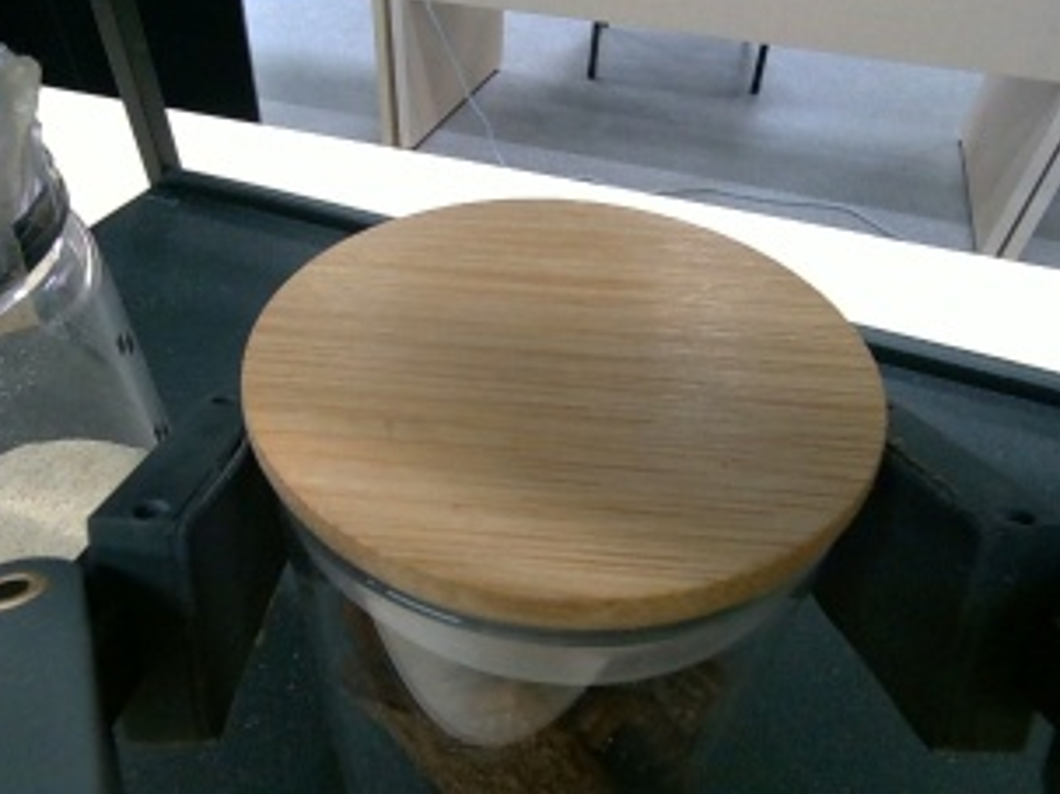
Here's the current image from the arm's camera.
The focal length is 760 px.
Could you tell me whether the round bamboo lid would fit into a gap 4 centimetres wide? True or false?
=> False
